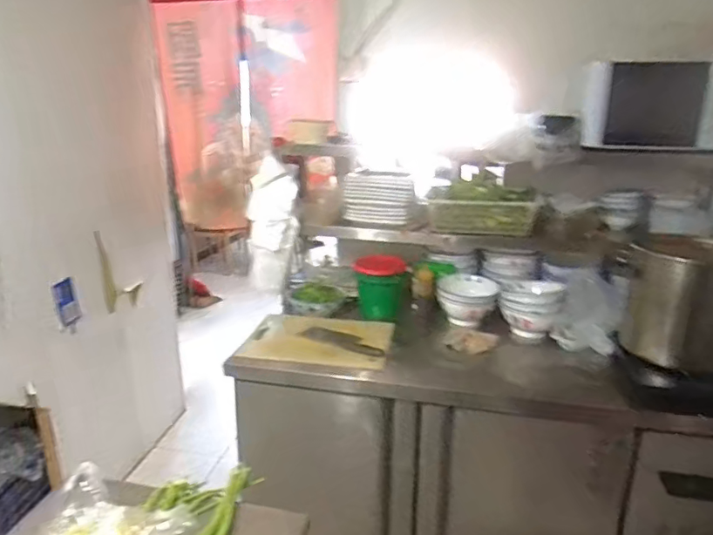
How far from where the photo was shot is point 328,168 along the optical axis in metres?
2.23

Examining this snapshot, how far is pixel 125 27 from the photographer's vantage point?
2070 millimetres

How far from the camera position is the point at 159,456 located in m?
2.26

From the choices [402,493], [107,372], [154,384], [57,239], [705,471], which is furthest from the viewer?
[154,384]

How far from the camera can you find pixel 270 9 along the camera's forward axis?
2097 mm

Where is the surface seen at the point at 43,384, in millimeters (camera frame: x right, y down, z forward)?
(-1046, 391, 1777)

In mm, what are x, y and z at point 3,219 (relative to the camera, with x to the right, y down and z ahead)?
(-1076, -148, 1624)

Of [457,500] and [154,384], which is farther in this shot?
[154,384]

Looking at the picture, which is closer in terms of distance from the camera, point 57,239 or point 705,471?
point 705,471

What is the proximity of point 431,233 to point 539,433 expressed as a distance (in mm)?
732

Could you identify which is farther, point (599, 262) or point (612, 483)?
point (599, 262)

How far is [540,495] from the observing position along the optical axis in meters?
1.58

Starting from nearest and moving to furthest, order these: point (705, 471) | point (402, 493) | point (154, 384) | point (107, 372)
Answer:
point (705, 471) → point (402, 493) → point (107, 372) → point (154, 384)

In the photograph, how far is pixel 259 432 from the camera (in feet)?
6.80

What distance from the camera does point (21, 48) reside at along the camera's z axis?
1.66 m

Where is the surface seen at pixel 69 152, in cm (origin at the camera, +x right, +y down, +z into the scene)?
(-101.0, -40.3, 187.2)

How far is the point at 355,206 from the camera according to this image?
6.824 feet

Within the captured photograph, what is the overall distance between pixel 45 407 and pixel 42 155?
841 mm

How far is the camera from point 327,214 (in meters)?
1.99

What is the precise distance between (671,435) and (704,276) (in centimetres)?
40.3

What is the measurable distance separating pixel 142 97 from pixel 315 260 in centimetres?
100.0

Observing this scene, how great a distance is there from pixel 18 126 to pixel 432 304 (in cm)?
147.0

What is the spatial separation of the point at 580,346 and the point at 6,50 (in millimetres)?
1959
